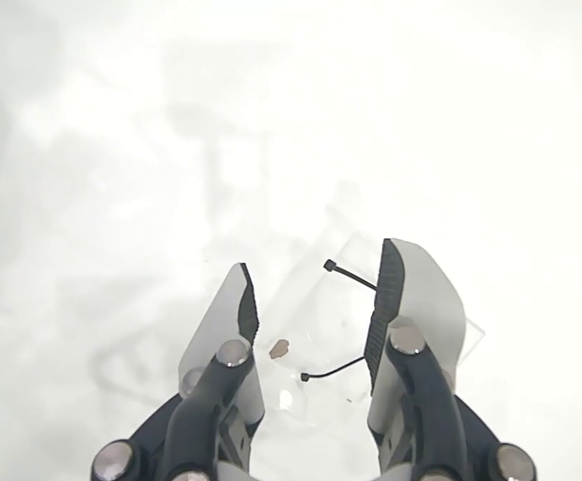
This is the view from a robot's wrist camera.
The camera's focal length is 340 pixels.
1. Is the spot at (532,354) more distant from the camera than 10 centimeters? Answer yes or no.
Yes
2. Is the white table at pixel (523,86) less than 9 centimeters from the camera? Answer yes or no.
No
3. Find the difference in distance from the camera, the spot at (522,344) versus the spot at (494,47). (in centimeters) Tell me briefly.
Roughly 3.9 centimeters.
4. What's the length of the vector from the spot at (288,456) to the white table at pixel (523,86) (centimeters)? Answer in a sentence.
They're about 26.5 centimeters apart.
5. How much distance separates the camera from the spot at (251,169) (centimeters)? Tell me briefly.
18.2 centimeters.
